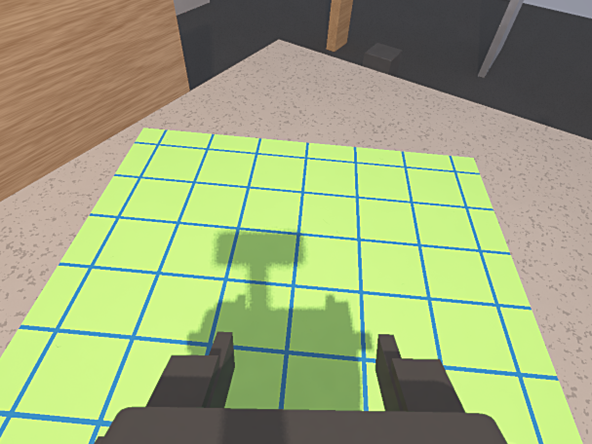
### distance from camera to the point at 471,310?
10.7 inches.

### Depth-wise, the point at 217,84 or the point at 342,52: which comes first?
The point at 217,84.

### Does the point at 338,382 or the point at 127,81 sit farther from the camera?
The point at 127,81.

### What's the range from the camera to the point at 528,234?
12.9 inches.

### How far away from the viewer does the point at 45,344 sit?
9.5 inches.

